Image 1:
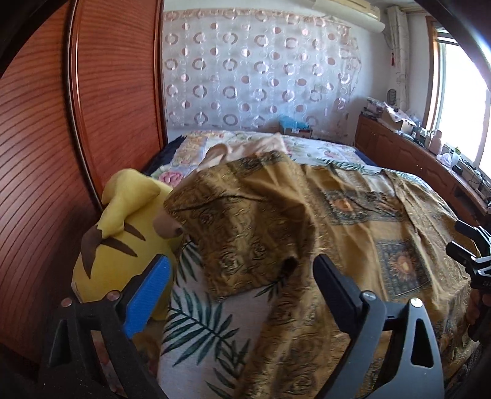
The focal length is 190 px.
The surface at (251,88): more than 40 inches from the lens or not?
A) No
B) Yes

B

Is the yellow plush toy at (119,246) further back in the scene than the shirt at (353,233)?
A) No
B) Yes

B

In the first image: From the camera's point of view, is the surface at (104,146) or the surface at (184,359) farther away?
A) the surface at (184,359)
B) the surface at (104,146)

B

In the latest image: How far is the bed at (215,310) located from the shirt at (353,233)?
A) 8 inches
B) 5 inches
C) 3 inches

A

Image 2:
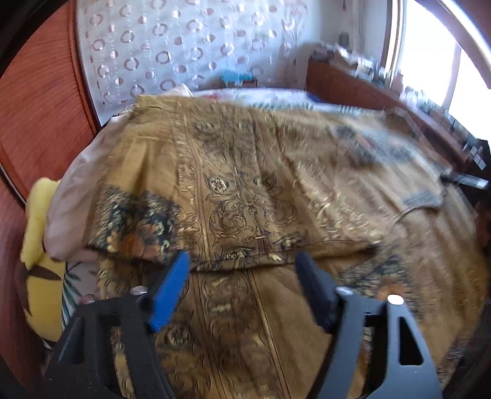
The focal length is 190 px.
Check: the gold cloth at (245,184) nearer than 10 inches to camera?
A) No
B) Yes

B

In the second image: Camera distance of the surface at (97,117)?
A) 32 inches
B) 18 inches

A

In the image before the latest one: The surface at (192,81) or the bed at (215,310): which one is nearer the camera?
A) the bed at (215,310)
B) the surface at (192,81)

A

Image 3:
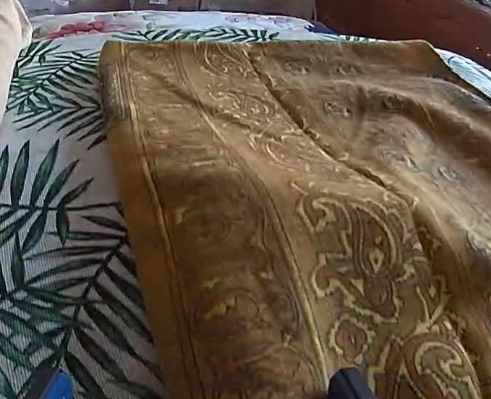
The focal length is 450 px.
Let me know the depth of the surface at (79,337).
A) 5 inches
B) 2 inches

A

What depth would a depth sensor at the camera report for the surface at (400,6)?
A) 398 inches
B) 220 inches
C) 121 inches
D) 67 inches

D

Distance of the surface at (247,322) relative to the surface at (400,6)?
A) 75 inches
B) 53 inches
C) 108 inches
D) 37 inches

A

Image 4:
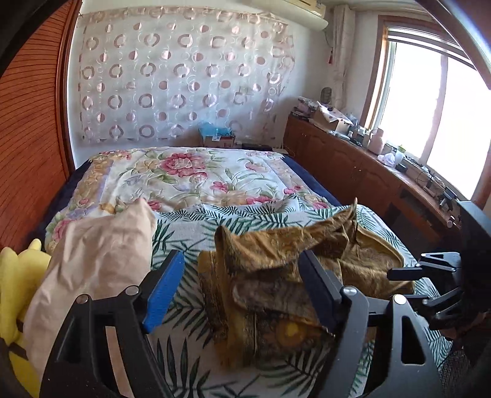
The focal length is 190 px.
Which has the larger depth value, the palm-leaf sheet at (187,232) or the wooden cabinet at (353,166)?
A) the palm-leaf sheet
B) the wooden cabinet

B

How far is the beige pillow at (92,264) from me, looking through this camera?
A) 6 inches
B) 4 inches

A

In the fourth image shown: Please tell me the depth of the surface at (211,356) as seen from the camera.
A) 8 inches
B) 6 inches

B

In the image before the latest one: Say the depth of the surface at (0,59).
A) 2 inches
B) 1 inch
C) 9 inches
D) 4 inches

C

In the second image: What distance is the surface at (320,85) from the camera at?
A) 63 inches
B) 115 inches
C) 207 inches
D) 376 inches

A

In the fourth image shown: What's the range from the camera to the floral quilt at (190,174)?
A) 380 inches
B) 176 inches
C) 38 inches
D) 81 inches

C

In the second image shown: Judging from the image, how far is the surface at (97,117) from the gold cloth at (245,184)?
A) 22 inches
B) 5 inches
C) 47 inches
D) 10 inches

C

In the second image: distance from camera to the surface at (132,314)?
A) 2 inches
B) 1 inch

A

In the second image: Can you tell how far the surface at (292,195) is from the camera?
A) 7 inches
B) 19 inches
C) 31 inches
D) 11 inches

A

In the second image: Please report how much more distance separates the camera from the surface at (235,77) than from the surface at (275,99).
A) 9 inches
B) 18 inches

B

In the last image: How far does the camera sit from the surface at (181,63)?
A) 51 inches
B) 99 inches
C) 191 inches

A

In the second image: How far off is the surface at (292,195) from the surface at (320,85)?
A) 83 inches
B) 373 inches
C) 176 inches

A

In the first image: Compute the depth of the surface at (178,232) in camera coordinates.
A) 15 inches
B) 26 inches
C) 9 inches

C

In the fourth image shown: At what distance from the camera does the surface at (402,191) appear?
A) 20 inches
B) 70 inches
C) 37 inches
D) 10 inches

C

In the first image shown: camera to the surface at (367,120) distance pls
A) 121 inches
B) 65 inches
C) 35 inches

B

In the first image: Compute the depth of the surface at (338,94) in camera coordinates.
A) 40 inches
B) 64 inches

B

